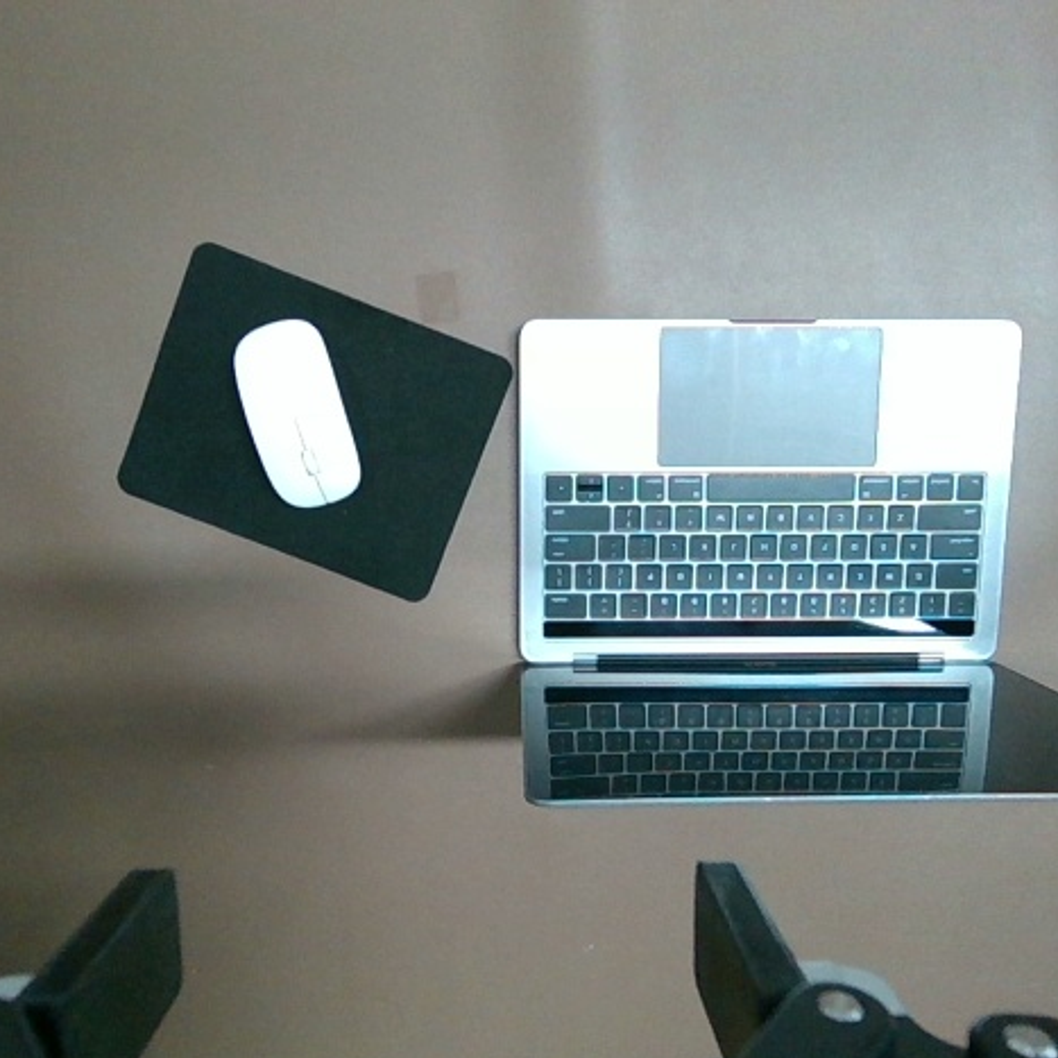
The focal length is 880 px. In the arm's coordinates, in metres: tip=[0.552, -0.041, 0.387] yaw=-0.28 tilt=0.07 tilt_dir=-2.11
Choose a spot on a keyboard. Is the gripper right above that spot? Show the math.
Keyboard: at (703, 549)
Going straight down, the gripper lands at: (491, 554)
Offset right in the picture ≈ 0.131 m
Offset up in the picture ≈ 0.002 m
Picture right, in the arm's axes = (cos(yaw), sin(yaw)) = (cos(-0.28), sin(-0.28)) = (0.961, -0.276)
Picture up, in the arm's axes = (-sin(yaw), cos(yaw)) = (0.276, 0.961)
Move = offset right · picture right + offset up · picture up = 0.131 · (0.961, -0.276) + 0.002 · (0.276, 0.961) = (0.126, -0.034) m
Goal = tip + move = (0.552, -0.041) + (0.126, -0.034) = (0.678, -0.075) m
Length of the move = √(0.126² + (-0.034)²) = 0.131 m
Lined up (within 0.02 m)? 0.131 ≥ 0.02, so no
